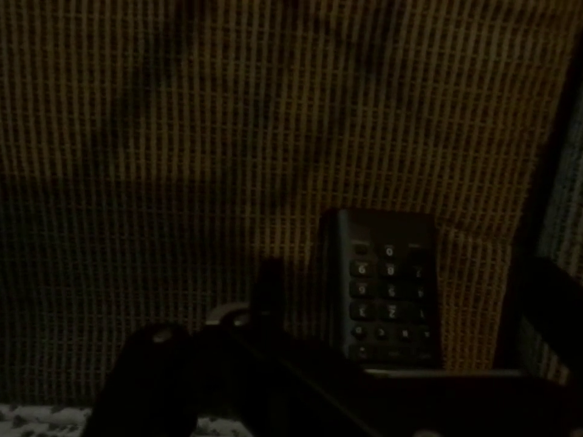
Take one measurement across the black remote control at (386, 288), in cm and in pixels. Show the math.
Actual span ~ 4.8 cm
Endpoints: (330, 291), (436, 286)
Span in the image = sqrt((436 - 330)**2 + (291 - 286)**2) = 106 px
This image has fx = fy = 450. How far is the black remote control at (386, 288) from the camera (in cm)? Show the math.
Depth = focal length * actual span / span in the image = 450 * 4.8 / 106 = 20.4 cm
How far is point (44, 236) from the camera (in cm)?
22.6
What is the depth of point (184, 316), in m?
0.233
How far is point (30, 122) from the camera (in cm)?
20.8
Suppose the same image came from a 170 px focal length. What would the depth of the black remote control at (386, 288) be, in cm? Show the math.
Depth = focal length * actual span / span in the image = 170 * 4.8 / 106 = 7.7 cm
